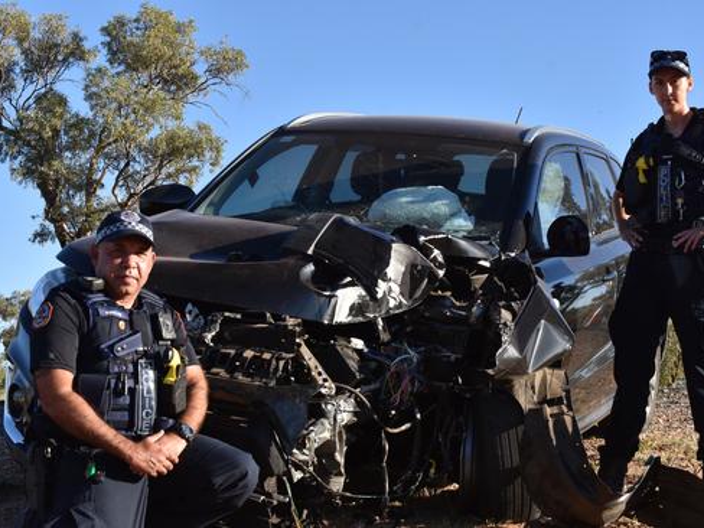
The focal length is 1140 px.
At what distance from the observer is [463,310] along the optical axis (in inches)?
175

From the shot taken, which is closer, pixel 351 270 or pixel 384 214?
pixel 351 270

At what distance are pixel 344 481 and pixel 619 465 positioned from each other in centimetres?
155

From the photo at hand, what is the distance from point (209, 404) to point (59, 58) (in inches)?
996

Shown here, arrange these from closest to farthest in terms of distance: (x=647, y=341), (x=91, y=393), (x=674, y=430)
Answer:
(x=91, y=393)
(x=647, y=341)
(x=674, y=430)

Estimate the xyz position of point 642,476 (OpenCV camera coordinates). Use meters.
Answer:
(1.23, 0.90, 4.79)

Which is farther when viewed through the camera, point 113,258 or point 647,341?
point 647,341

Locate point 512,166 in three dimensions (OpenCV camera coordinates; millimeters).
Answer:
(798, -483, 5656)

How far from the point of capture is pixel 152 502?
12.3ft

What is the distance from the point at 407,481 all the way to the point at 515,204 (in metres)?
1.50

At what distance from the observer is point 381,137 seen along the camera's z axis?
19.8 feet

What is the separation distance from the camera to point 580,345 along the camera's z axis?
5594 millimetres

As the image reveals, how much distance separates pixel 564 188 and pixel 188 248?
2.43m

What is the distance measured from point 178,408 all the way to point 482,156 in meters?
2.61

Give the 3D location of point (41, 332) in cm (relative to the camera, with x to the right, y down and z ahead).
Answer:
(-94, 21, 349)

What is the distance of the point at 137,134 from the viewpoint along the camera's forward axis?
85.4 feet

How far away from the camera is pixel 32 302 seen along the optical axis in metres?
4.36

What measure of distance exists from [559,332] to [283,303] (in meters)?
1.20

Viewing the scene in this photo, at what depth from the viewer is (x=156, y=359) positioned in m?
3.61

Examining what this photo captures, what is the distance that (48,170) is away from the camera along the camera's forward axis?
2552 centimetres

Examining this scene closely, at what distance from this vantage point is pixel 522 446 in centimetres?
438

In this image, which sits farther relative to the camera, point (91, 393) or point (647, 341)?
point (647, 341)

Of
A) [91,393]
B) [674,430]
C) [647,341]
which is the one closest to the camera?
[91,393]
